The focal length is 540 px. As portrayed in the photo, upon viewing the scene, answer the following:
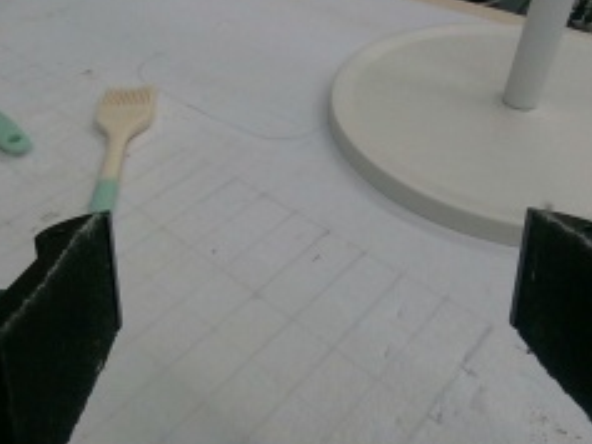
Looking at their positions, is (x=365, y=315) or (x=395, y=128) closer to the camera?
(x=365, y=315)

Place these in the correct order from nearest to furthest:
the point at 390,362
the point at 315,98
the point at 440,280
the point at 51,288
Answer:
the point at 51,288 < the point at 390,362 < the point at 440,280 < the point at 315,98

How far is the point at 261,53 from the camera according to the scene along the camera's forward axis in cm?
37.6

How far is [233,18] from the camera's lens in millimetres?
422

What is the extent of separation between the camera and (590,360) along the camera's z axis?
0.085 m

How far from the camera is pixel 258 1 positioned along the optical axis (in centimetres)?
44.7

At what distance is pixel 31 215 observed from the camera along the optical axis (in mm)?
252

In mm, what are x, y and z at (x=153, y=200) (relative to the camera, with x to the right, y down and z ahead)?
(-70, -10, 261)

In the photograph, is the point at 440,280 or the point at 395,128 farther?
the point at 395,128

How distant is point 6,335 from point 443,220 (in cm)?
21.4

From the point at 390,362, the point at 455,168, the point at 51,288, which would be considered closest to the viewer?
the point at 51,288

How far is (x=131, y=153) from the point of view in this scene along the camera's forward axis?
289mm

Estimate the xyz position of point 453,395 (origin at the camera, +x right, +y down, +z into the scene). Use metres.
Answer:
(0.053, 0.059, 0.189)

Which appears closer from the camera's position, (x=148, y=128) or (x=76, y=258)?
(x=76, y=258)

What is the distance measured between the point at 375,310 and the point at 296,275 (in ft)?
0.117

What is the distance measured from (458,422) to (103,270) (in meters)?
0.136

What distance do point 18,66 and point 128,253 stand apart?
21.3cm

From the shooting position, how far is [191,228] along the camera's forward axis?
0.247 meters

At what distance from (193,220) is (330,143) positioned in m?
0.092

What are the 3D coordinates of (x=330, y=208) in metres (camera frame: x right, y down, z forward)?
(0.016, -0.007, 0.259)

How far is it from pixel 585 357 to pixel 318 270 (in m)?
0.148

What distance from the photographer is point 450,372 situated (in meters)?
0.195

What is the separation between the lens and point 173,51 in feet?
1.247
